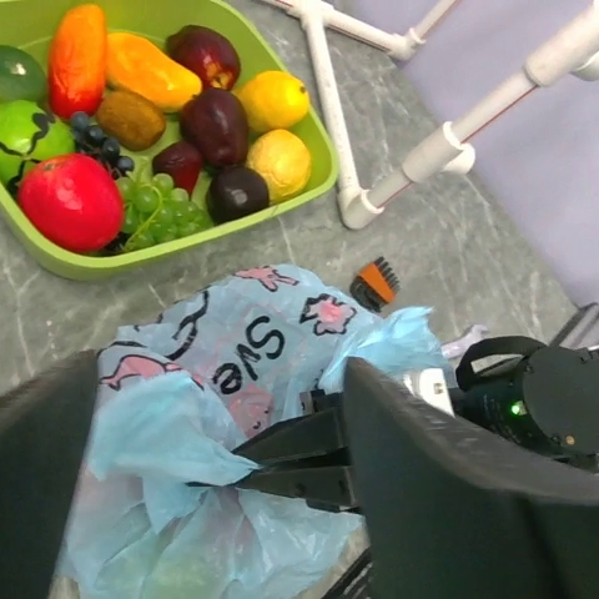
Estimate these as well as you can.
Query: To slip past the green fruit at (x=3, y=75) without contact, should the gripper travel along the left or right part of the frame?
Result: right
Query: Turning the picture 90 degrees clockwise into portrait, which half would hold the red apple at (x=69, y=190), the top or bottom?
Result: top
